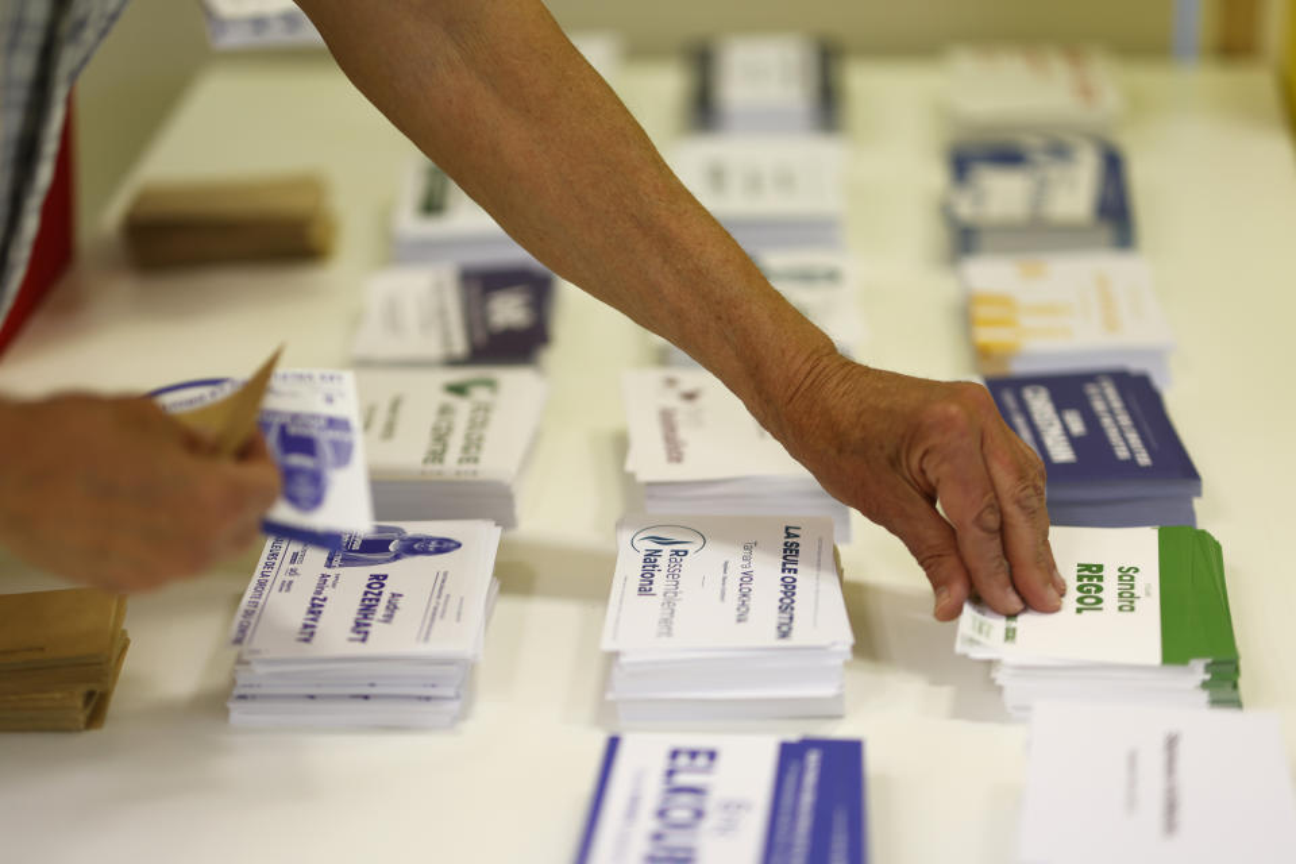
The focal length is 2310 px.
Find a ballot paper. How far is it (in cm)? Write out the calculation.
Location: (1118, 624)
Opposite edges: (959, 651), (1226, 608)
Apparent size = √((1226 - 959)² + (651 - 608)²) = 270 px
Physical size ≈ 11.1 cm
Depth = focal length × physical size / apparent size = 2310 × 11.1 / 270 = 95.0 cm
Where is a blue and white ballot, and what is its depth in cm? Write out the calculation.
Location: (365, 628)
Opposite edges: (235, 679), (492, 577)
Apparent size = √((492 - 235)² + (679 - 577)²) = 277 px
Physical size ≈ 11.6 cm
Depth = focal length × physical size / apparent size = 2310 × 11.6 / 277 = 96.7 cm
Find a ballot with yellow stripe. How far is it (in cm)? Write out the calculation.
Location: (1064, 313)
Opposite edges: (967, 303), (1167, 324)
Apparent size = √((1167 - 967)² + (324 - 303)²) = 201 px
Physical size ≈ 10.7 cm
Depth = focal length × physical size / apparent size = 2310 × 10.7 / 201 = 123.0 cm
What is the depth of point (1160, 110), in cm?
156.4
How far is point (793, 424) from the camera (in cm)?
100.7
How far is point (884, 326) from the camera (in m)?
1.28
